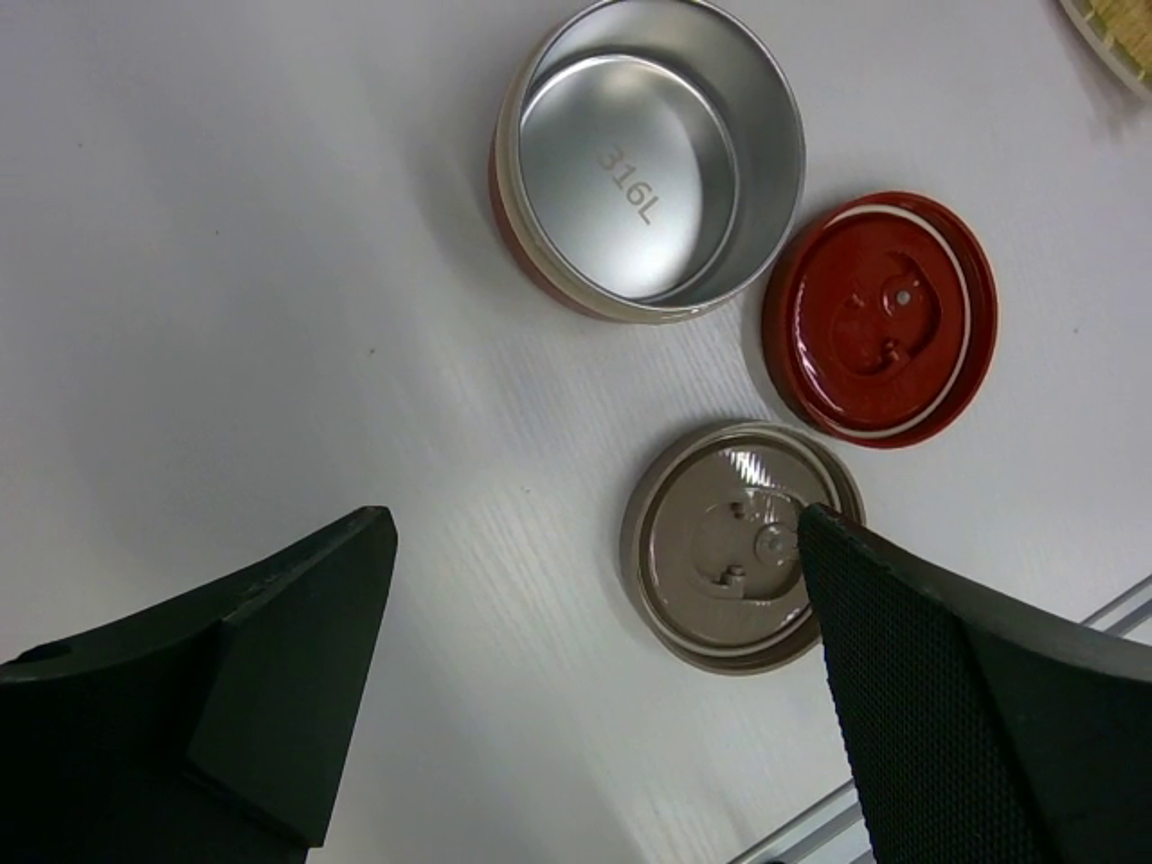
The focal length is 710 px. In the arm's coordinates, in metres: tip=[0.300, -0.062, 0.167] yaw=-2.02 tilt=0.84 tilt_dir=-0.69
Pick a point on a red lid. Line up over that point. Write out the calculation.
Red lid: at (882, 296)
Where the gripper would land: (503, 457)
Offset right in the image ≈ 0.179 m
Offset up in the image ≈ 0.071 m
Image right, in the arm's axes = (cos(yaw), sin(yaw)) = (cos(-2.02), sin(-2.02)) = (-0.434, -0.901)
Image up, in the arm's axes = (-sin(yaw), cos(yaw)) = (0.901, -0.434)
Move = offset right · image right + offset up · image up = 0.179 · (-0.434, -0.901) + 0.071 · (0.901, -0.434) = (-0.014, -0.192) m
Target = tip + move = (0.300, -0.062) + (-0.014, -0.192) = (0.286, -0.254) m
Distance to move = √((-0.014)² + (-0.192)²) = 0.193 m
Lined up to begin with (within 0.02 m)? 0.193 ≥ 0.02, so no
